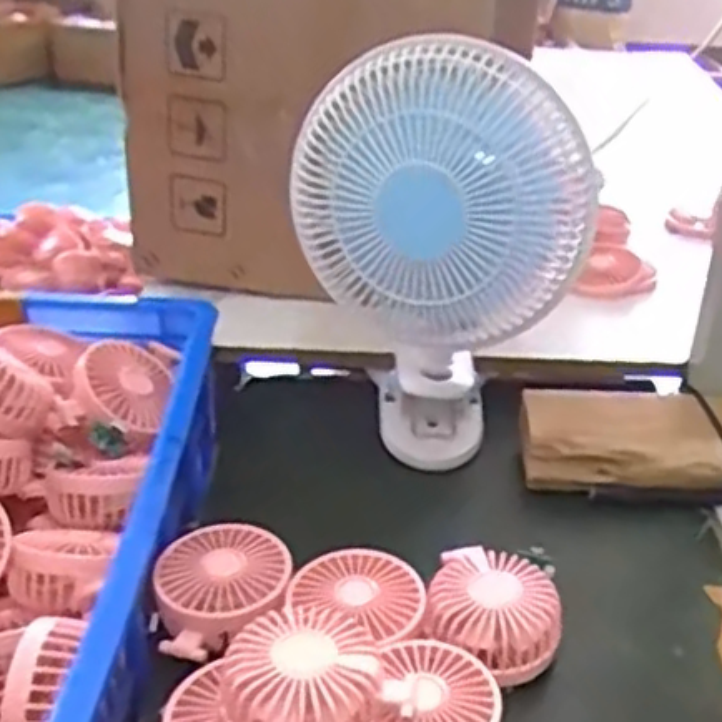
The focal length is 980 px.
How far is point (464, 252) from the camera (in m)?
0.66
